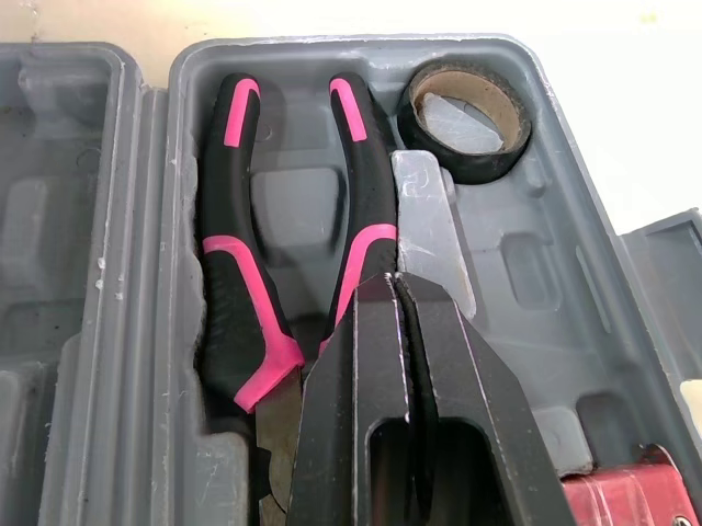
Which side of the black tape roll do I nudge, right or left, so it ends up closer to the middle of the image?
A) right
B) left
A
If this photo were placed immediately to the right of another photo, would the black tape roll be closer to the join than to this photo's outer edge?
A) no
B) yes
A
